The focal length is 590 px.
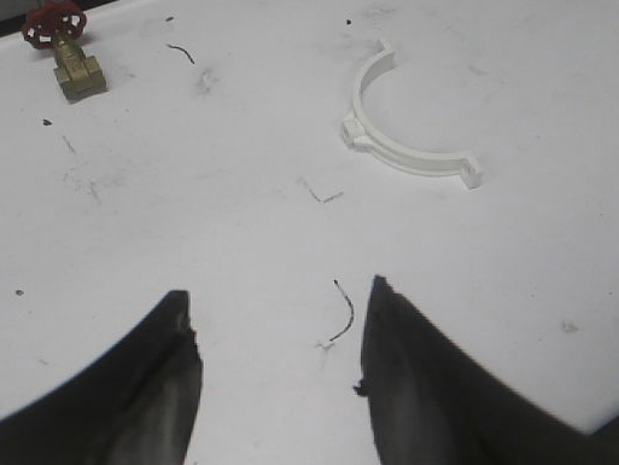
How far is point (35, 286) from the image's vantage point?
38.3cm

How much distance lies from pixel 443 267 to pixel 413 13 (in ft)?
0.85

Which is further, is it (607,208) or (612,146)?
(612,146)

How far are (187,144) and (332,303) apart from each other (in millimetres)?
168

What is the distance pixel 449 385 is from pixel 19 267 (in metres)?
0.37

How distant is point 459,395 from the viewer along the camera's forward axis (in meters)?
0.08

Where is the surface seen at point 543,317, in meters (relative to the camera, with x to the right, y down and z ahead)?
(0.148, 0.053, 0.388)

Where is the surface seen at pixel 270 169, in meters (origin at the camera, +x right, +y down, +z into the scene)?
(-0.029, -0.047, 0.438)

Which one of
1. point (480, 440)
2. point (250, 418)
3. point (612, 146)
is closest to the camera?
point (480, 440)

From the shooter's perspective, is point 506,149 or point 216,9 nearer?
point 506,149

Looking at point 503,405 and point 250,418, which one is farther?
point 250,418

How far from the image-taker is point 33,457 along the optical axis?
2.54 inches

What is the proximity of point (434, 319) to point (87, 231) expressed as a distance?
240mm

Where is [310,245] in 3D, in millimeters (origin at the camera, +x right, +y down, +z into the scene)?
(1, 9, 407)

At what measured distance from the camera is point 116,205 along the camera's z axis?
41.7cm

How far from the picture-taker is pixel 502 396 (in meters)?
0.08

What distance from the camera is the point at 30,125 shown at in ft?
1.47

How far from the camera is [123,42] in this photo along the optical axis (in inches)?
19.62

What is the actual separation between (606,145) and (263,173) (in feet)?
0.87

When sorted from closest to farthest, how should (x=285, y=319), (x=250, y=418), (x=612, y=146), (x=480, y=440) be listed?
(x=480, y=440)
(x=250, y=418)
(x=285, y=319)
(x=612, y=146)

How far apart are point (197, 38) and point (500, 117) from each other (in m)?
0.26

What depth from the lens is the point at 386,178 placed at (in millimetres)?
439

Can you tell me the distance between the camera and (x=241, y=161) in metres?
0.44
